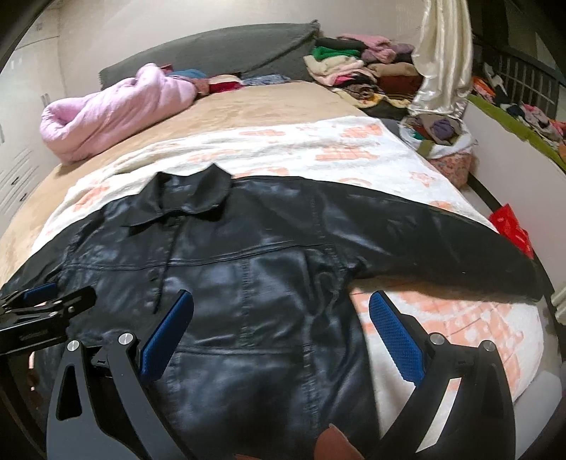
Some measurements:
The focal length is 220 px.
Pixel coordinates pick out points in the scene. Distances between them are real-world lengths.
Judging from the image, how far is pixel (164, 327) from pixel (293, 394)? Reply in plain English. approx 11.9 centimetres
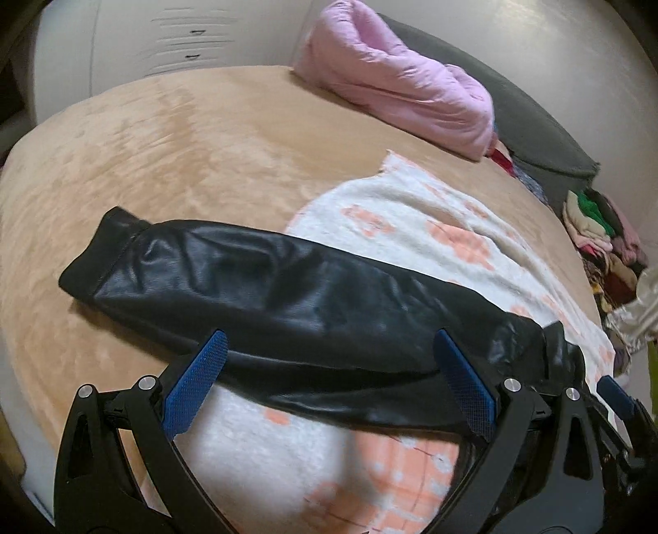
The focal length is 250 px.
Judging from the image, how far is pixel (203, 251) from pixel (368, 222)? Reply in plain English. approx 20.9 centimetres
